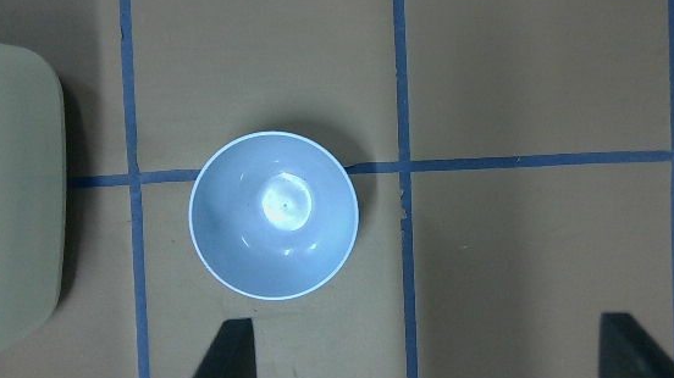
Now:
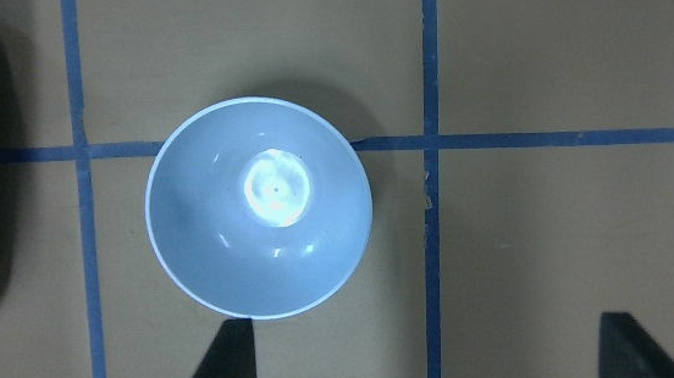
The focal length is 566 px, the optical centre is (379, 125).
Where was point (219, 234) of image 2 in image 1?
[242, 239]
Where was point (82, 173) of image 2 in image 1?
[134, 195]
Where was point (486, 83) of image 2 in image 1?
[445, 120]
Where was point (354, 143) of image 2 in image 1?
[346, 167]
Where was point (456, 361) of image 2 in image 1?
[429, 342]
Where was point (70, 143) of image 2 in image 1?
[125, 172]
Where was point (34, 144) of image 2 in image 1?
[98, 173]
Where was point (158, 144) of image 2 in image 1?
[194, 171]
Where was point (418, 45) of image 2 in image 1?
[393, 92]
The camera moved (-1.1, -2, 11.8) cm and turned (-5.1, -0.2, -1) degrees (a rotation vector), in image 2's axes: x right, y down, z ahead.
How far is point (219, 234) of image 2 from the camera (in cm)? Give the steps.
Same point in image 1: (242, 239)
Lens distortion: small
With the camera's turn undone = (242, 239) rotated by (5.1, 0.2, 1) degrees = (244, 185)
Parallax in y = 185 − 234 = -49 px
Pixels from centre = 185 − 125 = 60 px
Depth = (focal length × move down − pixels from centre × move ahead) / parallax = (566 × (-2) − 60 × 11.8) / (-49) = (-1132 − 708) / (-49) = -1840 / (-49) = 37.6 cm
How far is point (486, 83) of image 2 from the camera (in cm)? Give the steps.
Same point in image 1: (445, 120)
Lens distortion: small
With the camera's turn undone = (445, 120) rotated by (5.1, 0.2, 1) degrees = (448, 71)
Parallax in x = 448 − 486 = -38 px
Pixels from centre = 448 − 379 = 69 px
Depth = (focal length × move right − pixels from centre × move ahead) / parallax = (566 × (-1.1) − 69 × 11.8) / (-38) = (-622.6 − 814.2) / (-38) = -1436.8 / (-38) = 37.8 cm
